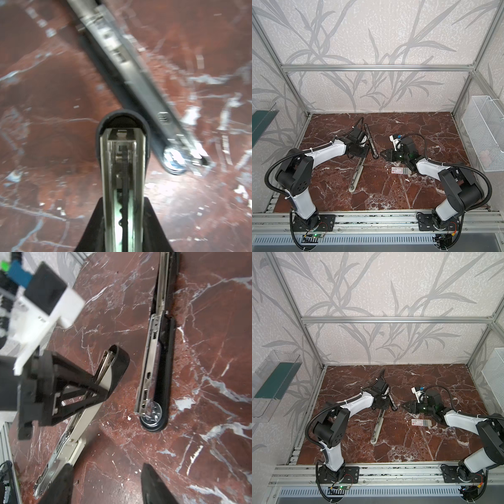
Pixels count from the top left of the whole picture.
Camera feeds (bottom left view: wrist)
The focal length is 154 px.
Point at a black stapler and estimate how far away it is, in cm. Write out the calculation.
Pixel: (159, 363)
Endpoints: (147, 336), (174, 339)
Size in pixels = √((174 - 147)² + (339 - 336)²) = 27 px
Actual size ≈ 3.7 cm
Distance = focal length · actual size / size in pixels = 154 · 3.7 / 27 = 21.1 cm
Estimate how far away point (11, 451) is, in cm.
50.6
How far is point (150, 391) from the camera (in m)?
0.183
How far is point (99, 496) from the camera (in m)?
0.221
